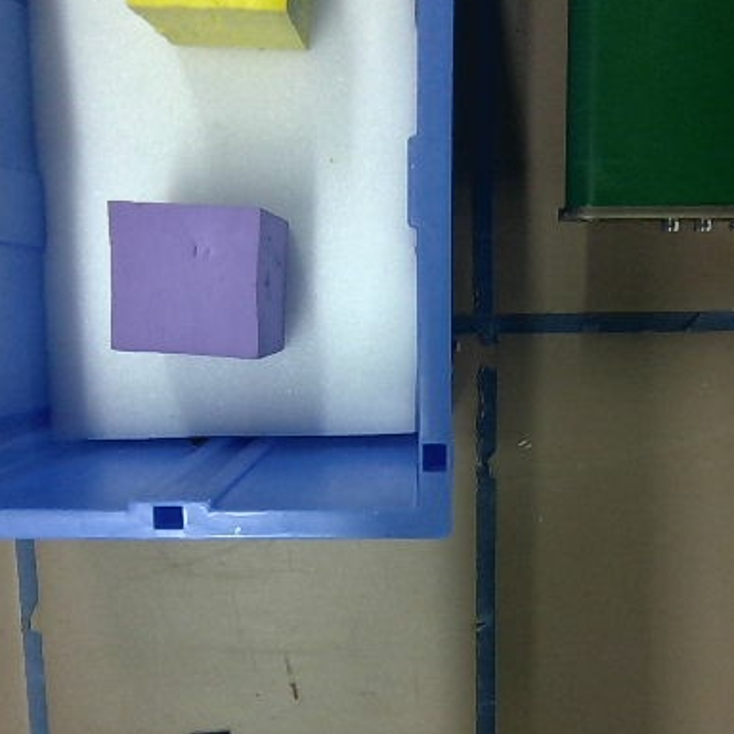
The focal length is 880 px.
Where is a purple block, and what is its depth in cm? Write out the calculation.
Pixel: (197, 272)
Endpoints: (112, 277), (284, 284)
Span in the image = sqrt((284 - 112)^2 + (284 - 277)^2) = 172 px
Real span ≈ 7.1 cm
Distance from the camera = focal length * real span / span in the image = 880 * 7.1 / 172 = 36.3 cm
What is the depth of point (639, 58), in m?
0.358
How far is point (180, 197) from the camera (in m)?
0.399
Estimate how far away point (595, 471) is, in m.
0.451
